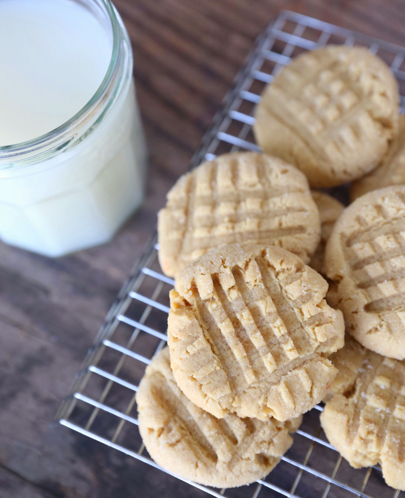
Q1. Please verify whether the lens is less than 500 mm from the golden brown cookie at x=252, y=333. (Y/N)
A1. Y.

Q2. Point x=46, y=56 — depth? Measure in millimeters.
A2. ~261 mm.

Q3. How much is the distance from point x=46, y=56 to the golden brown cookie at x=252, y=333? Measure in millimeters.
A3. ~120 mm.

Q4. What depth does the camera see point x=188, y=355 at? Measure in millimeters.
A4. ~238 mm.

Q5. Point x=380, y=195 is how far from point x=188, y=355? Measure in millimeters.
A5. ~89 mm.

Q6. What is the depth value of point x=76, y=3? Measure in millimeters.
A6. ~269 mm.

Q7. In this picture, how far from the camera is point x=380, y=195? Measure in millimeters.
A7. ~263 mm.

